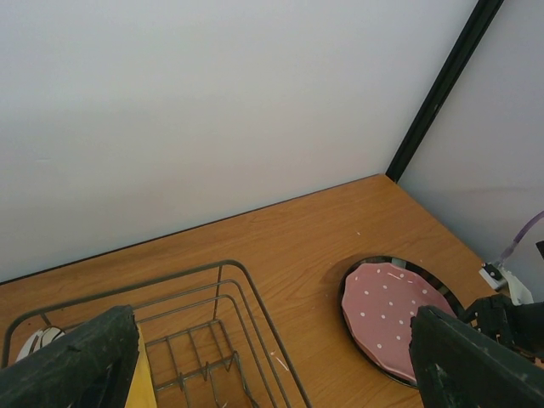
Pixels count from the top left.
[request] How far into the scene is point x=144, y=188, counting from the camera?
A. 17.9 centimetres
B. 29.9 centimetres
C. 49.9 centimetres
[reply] C. 49.9 centimetres
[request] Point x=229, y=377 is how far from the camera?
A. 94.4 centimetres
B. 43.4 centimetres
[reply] B. 43.4 centimetres
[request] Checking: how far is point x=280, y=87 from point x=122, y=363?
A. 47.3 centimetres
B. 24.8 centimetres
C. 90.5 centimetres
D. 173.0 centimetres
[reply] A. 47.3 centimetres
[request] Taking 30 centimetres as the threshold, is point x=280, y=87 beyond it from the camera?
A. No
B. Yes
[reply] B. Yes
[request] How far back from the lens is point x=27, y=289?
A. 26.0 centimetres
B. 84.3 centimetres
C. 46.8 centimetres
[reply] C. 46.8 centimetres
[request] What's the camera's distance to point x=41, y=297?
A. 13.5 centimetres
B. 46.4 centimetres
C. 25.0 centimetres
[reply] B. 46.4 centimetres
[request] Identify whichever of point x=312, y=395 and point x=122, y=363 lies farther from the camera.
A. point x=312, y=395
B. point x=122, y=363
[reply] A. point x=312, y=395
